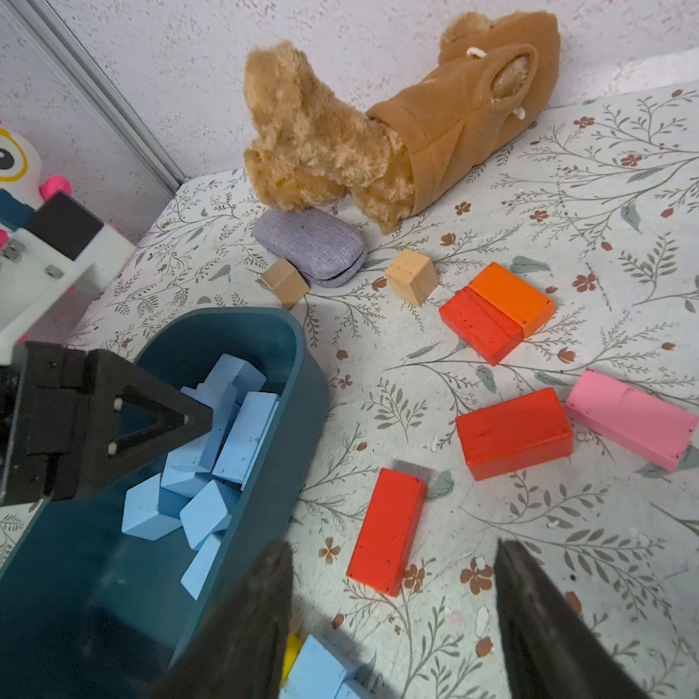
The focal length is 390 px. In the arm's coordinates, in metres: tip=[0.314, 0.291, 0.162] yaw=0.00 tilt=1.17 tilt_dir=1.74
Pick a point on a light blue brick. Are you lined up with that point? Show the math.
Light blue brick: at (151, 505)
Where the gripper would land, going straight down: (500, 624)
Gap right in the picture ~ -0.226 m
Gap up in the picture ~ 0.067 m
Picture right, in the arm's axes = (cos(yaw), sin(yaw)) = (cos(0.00), sin(0.00)) = (1.000, 0.000)
Picture up, in the arm's axes = (-sin(yaw), cos(yaw)) = (0.000, 1.000)
Move = gap right * picture right + gap up * picture up = -0.226 * (1.000, 0.000) + 0.067 * (0.000, 1.000) = (-0.226, 0.067) m
New position = tip + move = (0.314, 0.291) + (-0.226, 0.067) = (0.088, 0.358) m
Distance to move = sqrt((-0.226)**2 + 0.067**2) = 0.236 m
Lined up (within 0.02 m)? 0.236 >= 0.02, so no
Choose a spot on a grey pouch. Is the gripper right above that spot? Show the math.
Grey pouch: at (307, 236)
Where the gripper would land, going straight down: (500, 624)
Gap right in the picture ~ -0.127 m
Gap up in the picture ~ 0.287 m
Picture right, in the arm's axes = (cos(yaw), sin(yaw)) = (cos(0.00), sin(0.00)) = (1.000, 0.000)
Picture up, in the arm's axes = (-sin(yaw), cos(yaw)) = (0.000, 1.000)
Move = gap right * picture right + gap up * picture up = -0.127 * (1.000, 0.000) + 0.287 * (0.000, 1.000) = (-0.127, 0.287) m
New position = tip + move = (0.314, 0.291) + (-0.127, 0.287) = (0.187, 0.578) m
Distance to move = sqrt((-0.127)**2 + 0.287**2) = 0.314 m
Lined up (within 0.02 m)? 0.314 >= 0.02, so no
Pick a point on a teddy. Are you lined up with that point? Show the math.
Teddy: at (396, 154)
Where the gripper would land, going straight down: (500, 624)
Gap right in the picture ~ -0.023 m
Gap up in the picture ~ 0.300 m
Picture right, in the arm's axes = (cos(yaw), sin(yaw)) = (cos(0.00), sin(0.00)) = (1.000, 0.000)
Picture up, in the arm's axes = (-sin(yaw), cos(yaw)) = (0.000, 1.000)
Move = gap right * picture right + gap up * picture up = -0.023 * (1.000, 0.000) + 0.300 * (0.000, 1.000) = (-0.023, 0.300) m
New position = tip + move = (0.314, 0.291) + (-0.023, 0.300) = (0.291, 0.591) m
Distance to move = sqrt((-0.023)**2 + 0.300**2) = 0.301 m
Lined up (within 0.02 m)? 0.301 >= 0.02, so no
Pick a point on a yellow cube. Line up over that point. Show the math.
Yellow cube: at (412, 275)
Where the gripper would land, going straight down: (500, 624)
Gap right in the picture ~ -0.029 m
Gap up in the picture ~ 0.217 m
Picture right, in the arm's axes = (cos(yaw), sin(yaw)) = (cos(0.00), sin(0.00)) = (1.000, 0.000)
Picture up, in the arm's axes = (-sin(yaw), cos(yaw)) = (0.000, 1.000)
Move = gap right * picture right + gap up * picture up = -0.029 * (1.000, 0.000) + 0.217 * (0.000, 1.000) = (-0.029, 0.217) m
New position = tip + move = (0.314, 0.291) + (-0.029, 0.217) = (0.285, 0.508) m
Distance to move = sqrt((-0.029)**2 + 0.217**2) = 0.219 m
Already lined up (within 0.02 m)? 0.219 >= 0.02, so no
